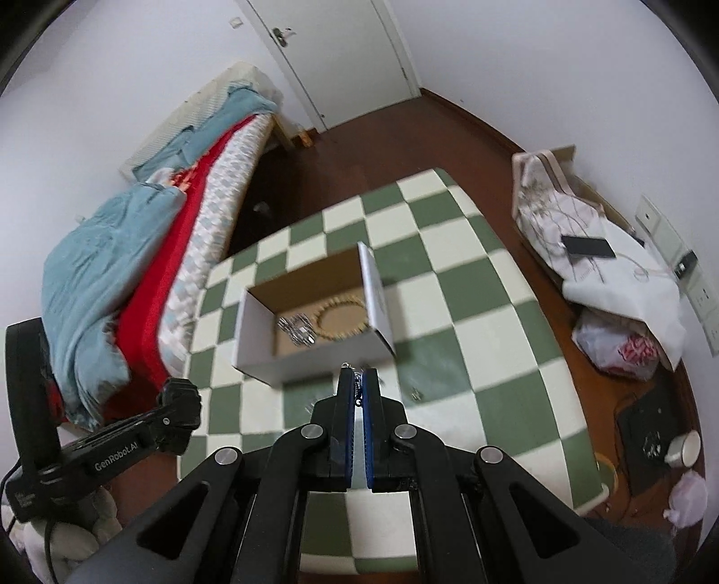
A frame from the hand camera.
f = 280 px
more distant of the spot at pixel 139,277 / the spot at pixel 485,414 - the spot at pixel 139,277
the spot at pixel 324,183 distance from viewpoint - 149.2 centimetres
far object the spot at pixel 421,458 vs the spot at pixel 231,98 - the spot at pixel 231,98
